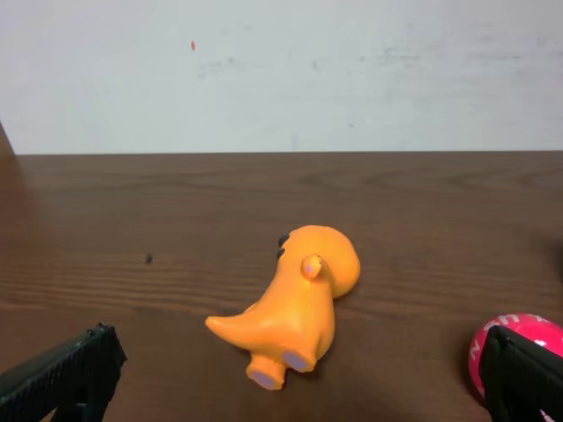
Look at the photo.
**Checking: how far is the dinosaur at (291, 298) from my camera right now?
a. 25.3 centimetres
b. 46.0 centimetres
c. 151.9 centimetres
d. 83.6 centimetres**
a

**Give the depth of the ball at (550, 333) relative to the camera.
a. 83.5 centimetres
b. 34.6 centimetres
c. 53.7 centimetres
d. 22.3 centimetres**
d

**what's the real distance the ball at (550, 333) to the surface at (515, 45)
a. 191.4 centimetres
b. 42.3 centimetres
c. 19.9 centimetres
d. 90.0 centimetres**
b

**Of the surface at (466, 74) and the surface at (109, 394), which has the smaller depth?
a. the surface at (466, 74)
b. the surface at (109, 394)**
b

